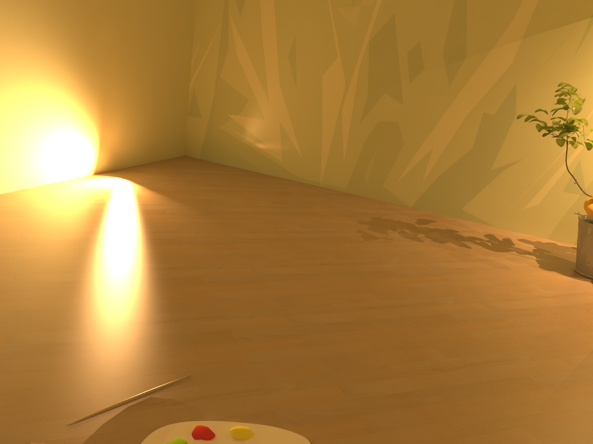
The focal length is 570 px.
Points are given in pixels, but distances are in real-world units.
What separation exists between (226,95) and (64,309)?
232 cm

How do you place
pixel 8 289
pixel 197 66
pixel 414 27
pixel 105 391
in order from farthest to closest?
pixel 197 66
pixel 414 27
pixel 8 289
pixel 105 391

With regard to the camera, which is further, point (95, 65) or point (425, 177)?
point (425, 177)

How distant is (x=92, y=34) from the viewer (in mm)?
2896

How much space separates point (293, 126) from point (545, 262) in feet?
5.53

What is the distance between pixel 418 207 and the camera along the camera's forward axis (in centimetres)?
339

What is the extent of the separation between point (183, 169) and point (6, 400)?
2.40m

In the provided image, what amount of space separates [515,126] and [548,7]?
616mm

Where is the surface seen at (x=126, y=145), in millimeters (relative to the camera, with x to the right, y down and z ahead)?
(-1005, -450, 3355)

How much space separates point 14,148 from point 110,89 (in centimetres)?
69

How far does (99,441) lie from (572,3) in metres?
2.91

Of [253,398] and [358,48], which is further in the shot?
[358,48]

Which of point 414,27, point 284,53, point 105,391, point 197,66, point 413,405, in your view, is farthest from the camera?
point 197,66

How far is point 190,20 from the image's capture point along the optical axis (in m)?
3.64

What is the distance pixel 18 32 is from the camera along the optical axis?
2499 mm

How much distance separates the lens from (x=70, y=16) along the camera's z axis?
8.99ft

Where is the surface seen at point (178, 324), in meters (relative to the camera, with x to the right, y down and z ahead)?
(-0.35, 0.30, 1.69)

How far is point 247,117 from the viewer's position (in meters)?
3.69

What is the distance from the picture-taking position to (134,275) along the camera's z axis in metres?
1.97

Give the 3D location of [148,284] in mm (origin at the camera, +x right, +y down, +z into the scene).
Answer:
(-500, 211, 1920)

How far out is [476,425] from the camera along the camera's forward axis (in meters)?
1.41

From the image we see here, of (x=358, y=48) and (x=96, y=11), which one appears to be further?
(x=358, y=48)

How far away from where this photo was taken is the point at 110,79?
310 cm
